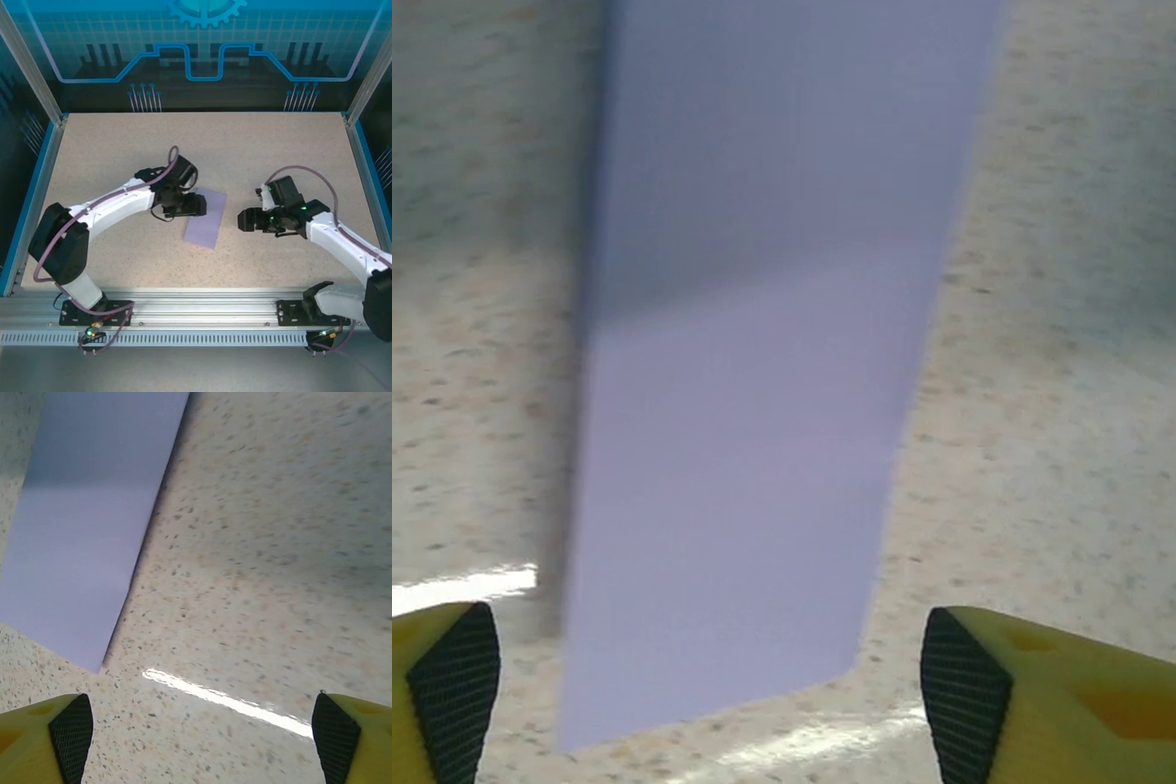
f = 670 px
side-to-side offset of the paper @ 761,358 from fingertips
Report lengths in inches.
0.5 in right
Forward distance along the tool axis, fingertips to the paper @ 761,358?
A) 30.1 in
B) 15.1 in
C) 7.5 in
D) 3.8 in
D
